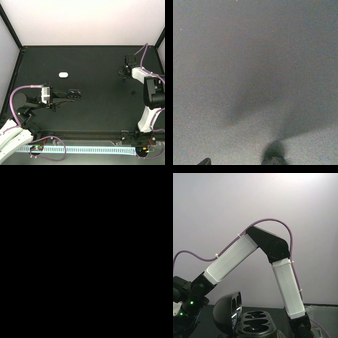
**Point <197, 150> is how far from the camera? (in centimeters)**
13.7

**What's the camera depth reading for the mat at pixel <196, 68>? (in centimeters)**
14.4

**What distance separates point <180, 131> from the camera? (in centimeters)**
14.0

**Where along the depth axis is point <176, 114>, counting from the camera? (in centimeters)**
14.2

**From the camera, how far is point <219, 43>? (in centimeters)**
14.4

